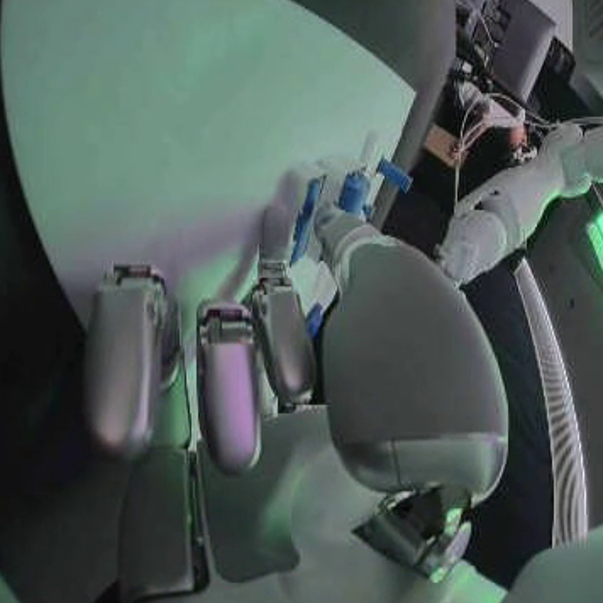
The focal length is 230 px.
**Seen from the camera, which is farther off, the point at (295, 112) or the point at (173, 192)?**
The point at (295, 112)

**What's the distance between the point at (173, 192) and the point at (221, 219)? Roughly is fine.**
1 in

**Depth estimate for the point at (322, 102), please. Roughly is fine.**
4 in

**Camera-to-point at (221, 219) range? Roughly is fine.**
4 in

**the depth at the point at (358, 39)? Roughly is fine.**
4 in

